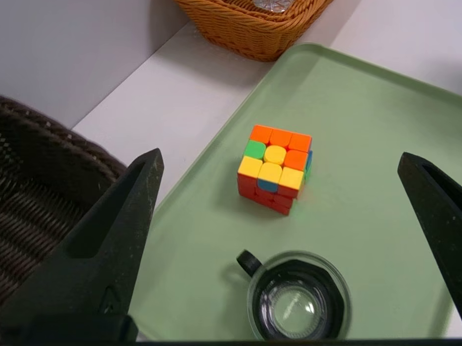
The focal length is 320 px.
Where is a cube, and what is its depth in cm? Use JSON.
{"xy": [274, 169], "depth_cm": 27.4}
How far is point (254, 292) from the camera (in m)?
0.236
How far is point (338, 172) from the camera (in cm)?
33.4
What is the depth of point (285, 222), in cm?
30.9
